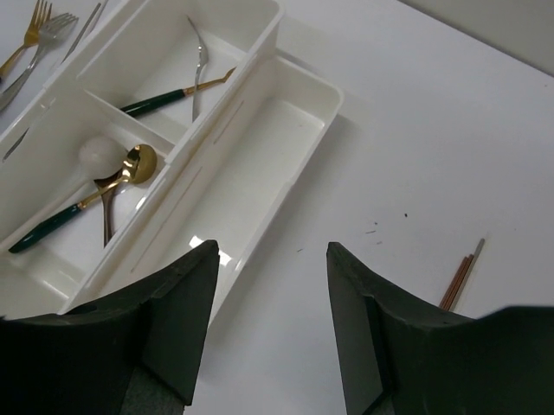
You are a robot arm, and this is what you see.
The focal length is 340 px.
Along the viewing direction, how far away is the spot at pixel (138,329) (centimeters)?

approximately 7 cm

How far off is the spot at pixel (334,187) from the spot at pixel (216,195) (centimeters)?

approximately 13 cm

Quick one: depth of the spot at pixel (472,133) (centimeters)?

approximately 40 cm

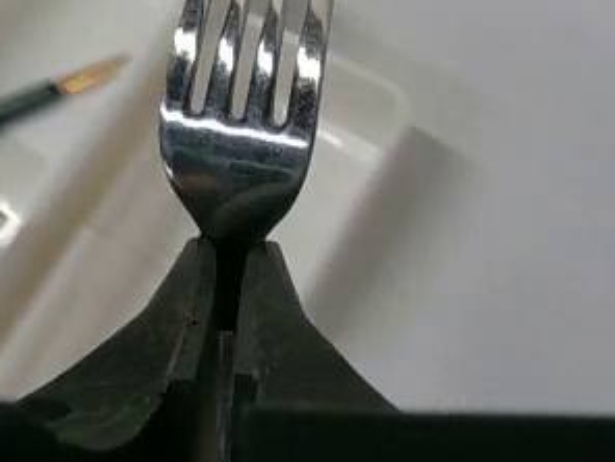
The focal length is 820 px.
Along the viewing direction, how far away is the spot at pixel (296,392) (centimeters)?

approximately 8 cm

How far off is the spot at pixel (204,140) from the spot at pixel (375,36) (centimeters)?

approximately 30 cm

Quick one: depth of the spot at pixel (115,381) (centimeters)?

approximately 8 cm

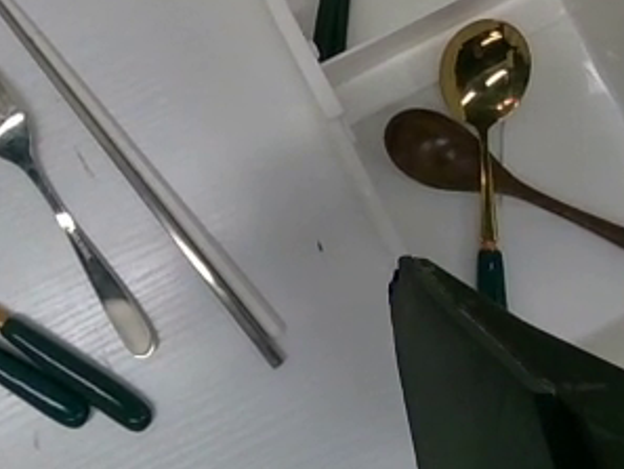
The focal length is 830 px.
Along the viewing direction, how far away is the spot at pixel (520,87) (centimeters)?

approximately 37 cm

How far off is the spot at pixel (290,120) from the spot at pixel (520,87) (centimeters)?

approximately 10 cm

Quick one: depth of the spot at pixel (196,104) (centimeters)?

approximately 38 cm

